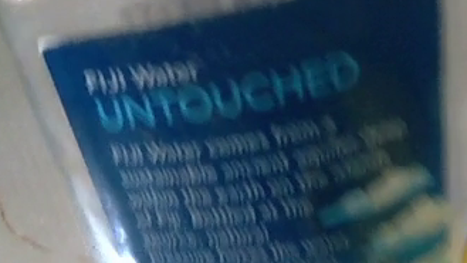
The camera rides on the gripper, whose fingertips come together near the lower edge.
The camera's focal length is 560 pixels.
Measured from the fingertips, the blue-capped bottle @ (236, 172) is 0.041 m away.
